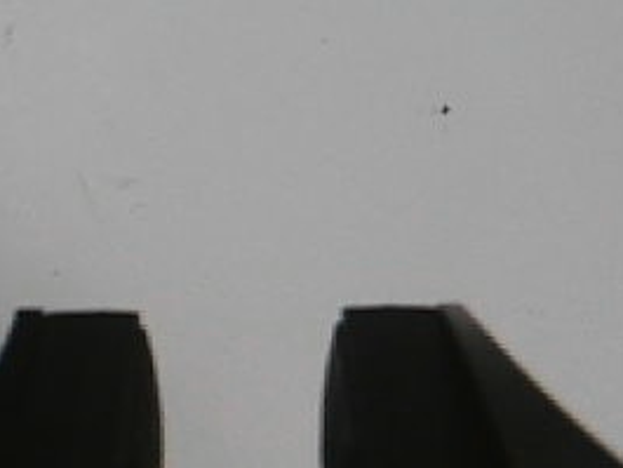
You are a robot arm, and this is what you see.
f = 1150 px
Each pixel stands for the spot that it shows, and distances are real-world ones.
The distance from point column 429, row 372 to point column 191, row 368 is 25.4 centimeters.
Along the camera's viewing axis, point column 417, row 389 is 9.8 centimeters out.
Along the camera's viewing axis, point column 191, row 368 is 34.9 centimeters out.
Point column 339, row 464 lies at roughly 10.3 centimeters from the camera.
